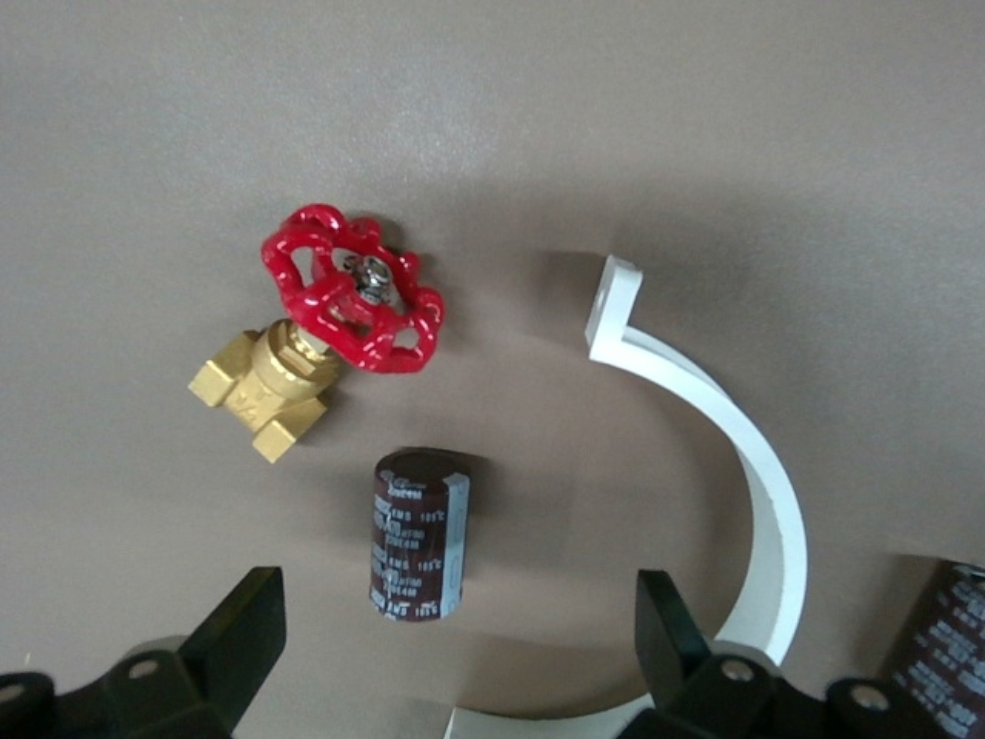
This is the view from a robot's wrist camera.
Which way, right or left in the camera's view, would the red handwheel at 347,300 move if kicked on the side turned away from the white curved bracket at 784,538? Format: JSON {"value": "right"}
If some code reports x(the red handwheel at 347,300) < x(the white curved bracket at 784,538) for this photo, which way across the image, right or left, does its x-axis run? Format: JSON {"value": "right"}
